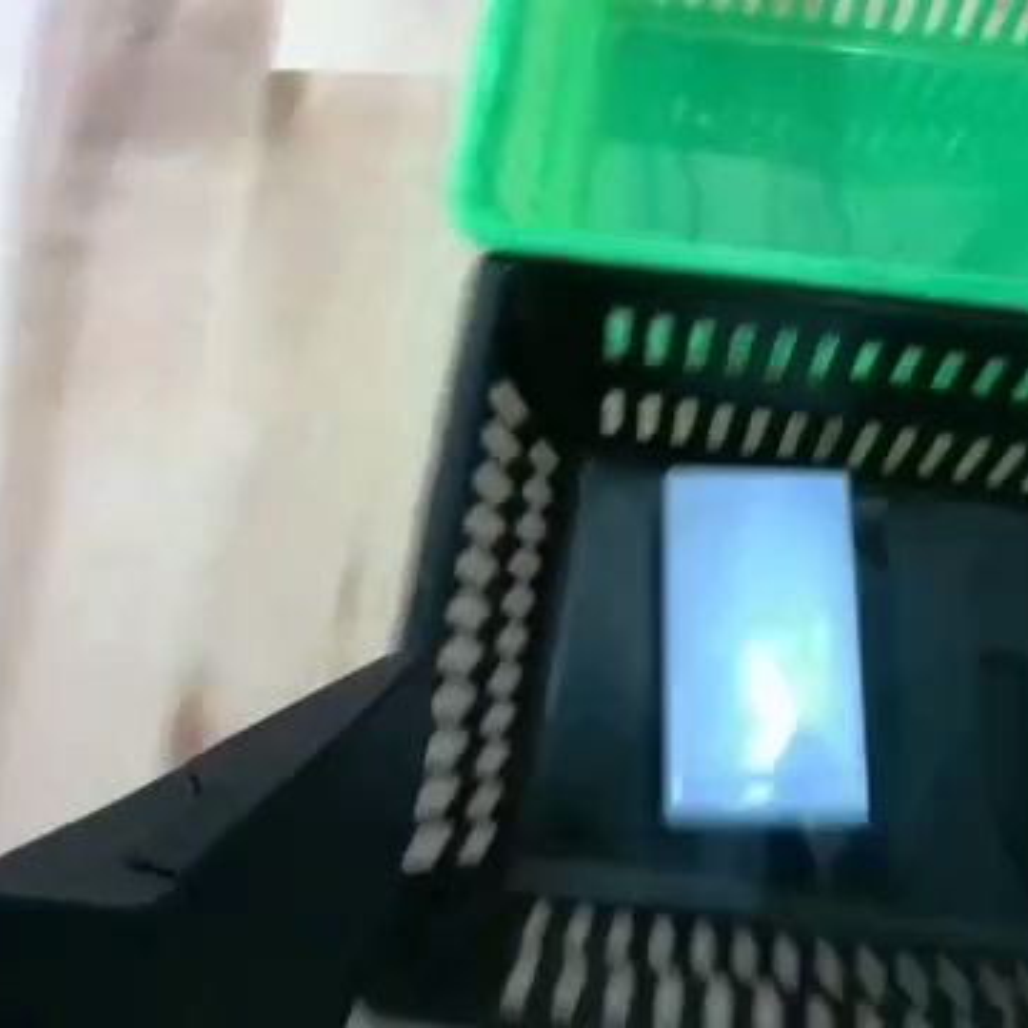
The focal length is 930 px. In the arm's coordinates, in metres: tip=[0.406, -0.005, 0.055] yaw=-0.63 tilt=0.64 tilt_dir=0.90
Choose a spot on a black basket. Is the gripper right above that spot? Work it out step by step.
Black basket: at (464, 618)
Spot straight below the gripper: (674, 721)
Error right in the picture ≈ -0.034 m
Error up in the picture ≈ 0.014 m
Picture right, in the arm's axes = (cos(yaw), sin(yaw)) = (cos(-0.63), sin(-0.63)) = (0.808, -0.589)
Picture up, in the arm's axes = (-sin(yaw), cos(yaw)) = (0.589, 0.808)
Move = error right * picture right + error up * picture up = -0.034 * (0.808, -0.589) + 0.014 * (0.589, 0.808) = (-0.019, 0.031) m
Goal = tip + move = (0.406, -0.005) + (-0.019, 0.031) = (0.387, 0.026) m
Length of the move = sqrt((-0.019)^2 + 0.031^2) = 0.036 m
Lined up (within 0.02 m)? 0.036 >= 0.02, so no
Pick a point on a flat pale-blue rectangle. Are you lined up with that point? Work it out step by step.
Flat pale-blue rectangle: at (763, 686)
Spot straight below the gripper: (674, 721)
Error right in the picture ≈ 0.015 m
Error up in the picture ≈ 0.006 m
Picture right, in the arm's axes = (cos(yaw), sin(yaw)) = (cos(-0.63), sin(-0.63)) = (0.808, -0.589)
Picture up, in the arm's axes = (-sin(yaw), cos(yaw)) = (0.589, 0.808)
Move = error right * picture right + error up * picture up = 0.015 * (0.808, -0.589) + 0.006 * (0.589, 0.808) = (0.016, -0.004) m
Goal = tip + move = (0.406, -0.005) + (0.016, -0.004) = (0.422, -0.009) m
Length of the move = sqrt(0.016^2 + (-0.004)^2) = 0.016 m
Lined up (within 0.02 m)? 0.016 < 0.02, so yes
